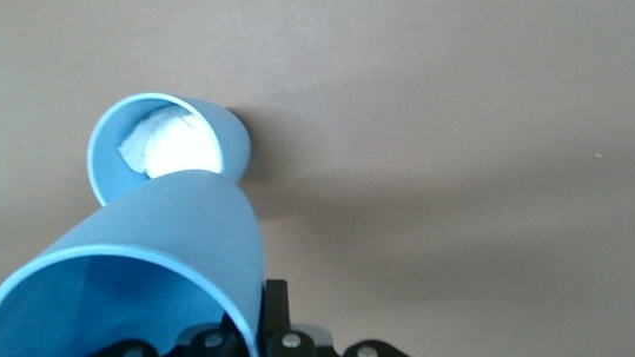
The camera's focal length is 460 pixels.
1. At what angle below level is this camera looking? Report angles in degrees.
Roughly 77°.
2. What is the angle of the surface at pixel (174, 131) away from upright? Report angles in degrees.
Roughly 87°.
